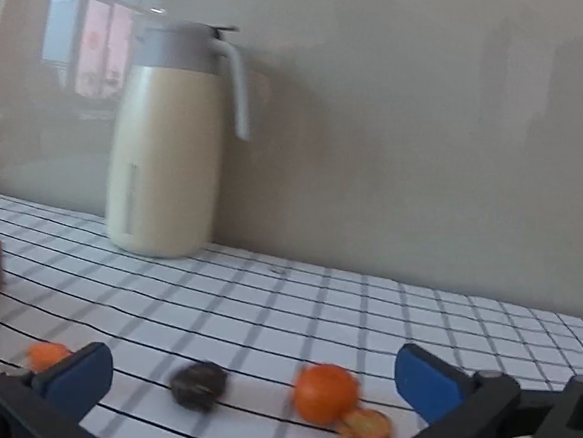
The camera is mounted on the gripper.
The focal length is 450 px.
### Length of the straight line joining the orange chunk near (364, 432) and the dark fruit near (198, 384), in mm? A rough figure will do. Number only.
102

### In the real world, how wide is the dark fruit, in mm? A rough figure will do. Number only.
36

